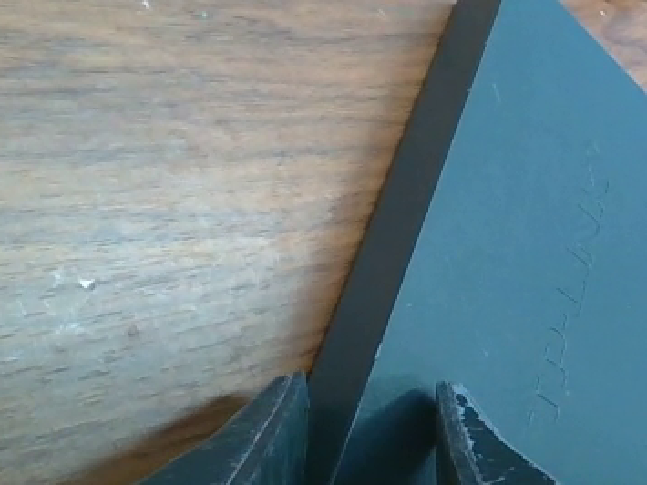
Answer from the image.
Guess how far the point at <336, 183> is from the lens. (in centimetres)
18.0 cm.
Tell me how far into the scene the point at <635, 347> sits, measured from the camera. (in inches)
7.3 in.
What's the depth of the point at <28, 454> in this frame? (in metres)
0.134 m.
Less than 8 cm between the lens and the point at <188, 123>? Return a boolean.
False
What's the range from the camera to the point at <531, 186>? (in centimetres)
17.9 cm.
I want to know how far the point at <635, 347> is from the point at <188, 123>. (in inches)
5.1 in.
